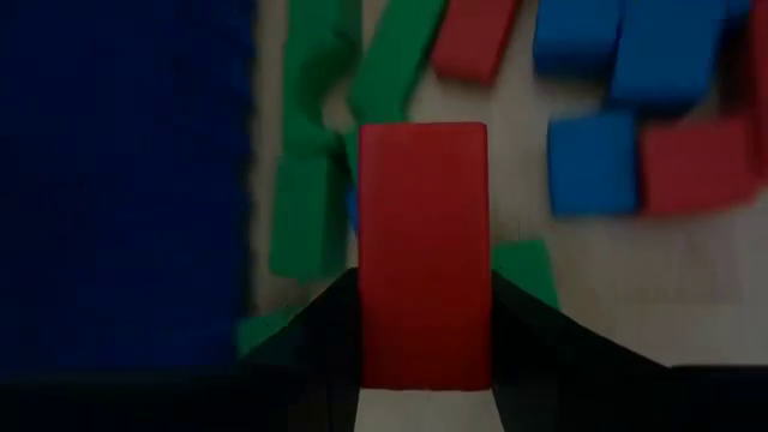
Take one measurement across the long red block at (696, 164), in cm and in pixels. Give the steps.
Actual span ≈ 3.0 cm
Opposite edges: (692, 124), (702, 210)
Span in pixels = √((702 − 692)² + (210 − 124)²) = 87 px
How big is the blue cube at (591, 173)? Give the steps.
Actual span ≈ 3.8 cm
Opposite edges: (589, 116), (594, 215)
Span in pixels = √((594 − 589)² + (215 − 116)²) = 99 px
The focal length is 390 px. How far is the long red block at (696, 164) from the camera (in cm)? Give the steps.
Distance from the camera = focal length × actual span ÷ span in pixels = 390 × 3.0 ÷ 87 = 13.4 cm
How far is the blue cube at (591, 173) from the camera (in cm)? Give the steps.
Distance from the camera = focal length × actual span ÷ span in pixels = 390 × 3.8 ÷ 99 = 15.0 cm
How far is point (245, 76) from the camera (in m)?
0.227
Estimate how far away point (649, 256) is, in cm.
15.7
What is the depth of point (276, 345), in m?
0.064
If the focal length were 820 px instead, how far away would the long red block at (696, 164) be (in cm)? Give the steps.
Distance from the camera = focal length × actual span ÷ span in pixels = 820 × 3.0 ÷ 87 = 28.3 cm
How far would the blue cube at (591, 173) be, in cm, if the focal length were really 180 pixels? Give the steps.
Distance from the camera = focal length × actual span ÷ span in pixels = 180 × 3.8 ÷ 99 = 6.9 cm
